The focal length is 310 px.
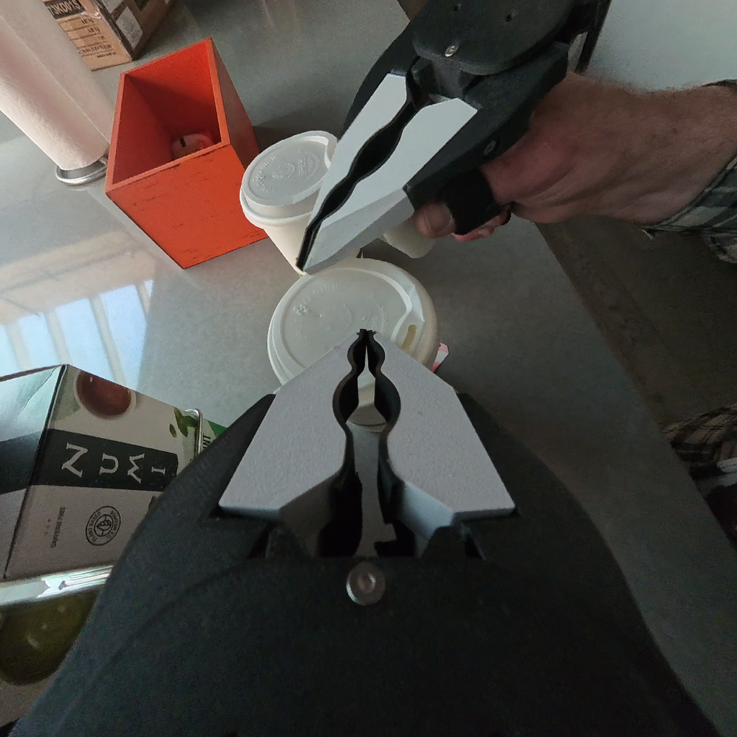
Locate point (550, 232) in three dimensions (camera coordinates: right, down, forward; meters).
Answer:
(0.929, -0.698, 1.581)

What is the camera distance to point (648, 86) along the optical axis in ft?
5.118

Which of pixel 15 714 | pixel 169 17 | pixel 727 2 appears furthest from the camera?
pixel 727 2

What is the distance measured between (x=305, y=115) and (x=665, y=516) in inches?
24.19

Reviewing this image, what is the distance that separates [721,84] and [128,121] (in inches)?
20.42

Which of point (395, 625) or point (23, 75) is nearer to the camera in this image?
point (395, 625)

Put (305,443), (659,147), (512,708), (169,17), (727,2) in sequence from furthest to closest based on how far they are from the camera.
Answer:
(727,2) > (169,17) > (659,147) > (305,443) > (512,708)

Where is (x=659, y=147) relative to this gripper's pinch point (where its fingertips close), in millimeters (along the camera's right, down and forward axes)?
(149, -97, 6)

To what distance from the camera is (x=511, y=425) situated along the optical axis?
235 mm

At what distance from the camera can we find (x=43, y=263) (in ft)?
1.432

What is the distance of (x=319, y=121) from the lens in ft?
1.481

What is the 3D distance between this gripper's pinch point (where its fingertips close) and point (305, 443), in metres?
0.082

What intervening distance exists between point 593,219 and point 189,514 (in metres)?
2.068

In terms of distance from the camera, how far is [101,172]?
0.500 m

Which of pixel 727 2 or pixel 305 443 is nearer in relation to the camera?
pixel 305 443

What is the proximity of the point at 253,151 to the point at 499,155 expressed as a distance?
379 millimetres

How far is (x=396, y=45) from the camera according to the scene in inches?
6.09

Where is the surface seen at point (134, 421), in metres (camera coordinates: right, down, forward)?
(-0.127, 0.029, 0.168)

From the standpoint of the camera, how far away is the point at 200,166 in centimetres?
28.7

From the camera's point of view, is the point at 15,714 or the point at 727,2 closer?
the point at 15,714

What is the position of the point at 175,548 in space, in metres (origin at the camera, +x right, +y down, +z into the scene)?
(-0.036, 0.034, 0.058)

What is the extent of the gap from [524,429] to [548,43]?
0.210 m

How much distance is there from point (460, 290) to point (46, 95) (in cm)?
62.0

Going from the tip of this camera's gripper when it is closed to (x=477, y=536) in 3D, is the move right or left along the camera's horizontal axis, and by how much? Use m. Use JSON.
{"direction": "right", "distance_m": 0.021}

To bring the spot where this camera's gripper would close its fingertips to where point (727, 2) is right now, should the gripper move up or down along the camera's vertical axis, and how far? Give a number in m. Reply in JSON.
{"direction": "up", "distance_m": 1.398}

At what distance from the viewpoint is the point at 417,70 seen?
5.67 inches

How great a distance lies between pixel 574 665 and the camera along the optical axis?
4.1cm
